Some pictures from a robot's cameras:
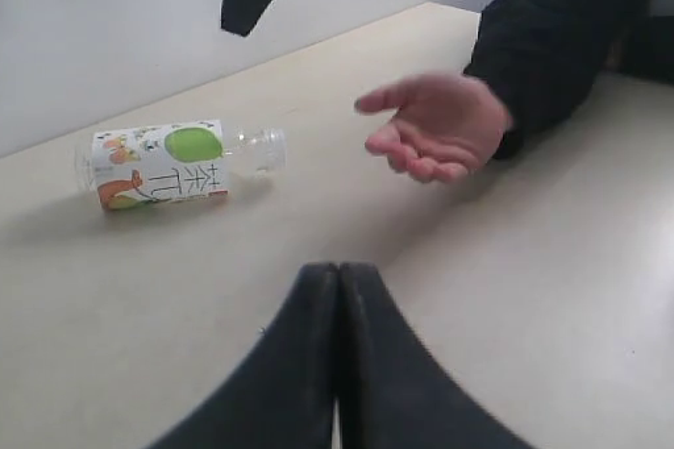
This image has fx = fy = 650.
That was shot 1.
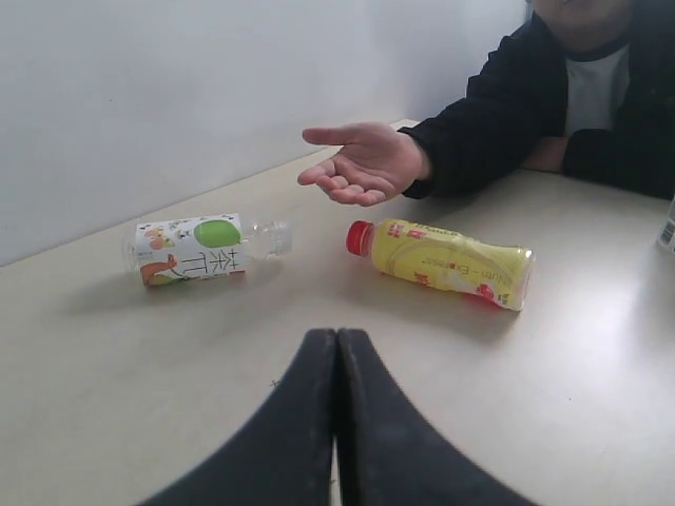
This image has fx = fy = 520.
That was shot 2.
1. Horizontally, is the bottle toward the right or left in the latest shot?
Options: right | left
right
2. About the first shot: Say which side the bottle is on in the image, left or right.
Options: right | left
left
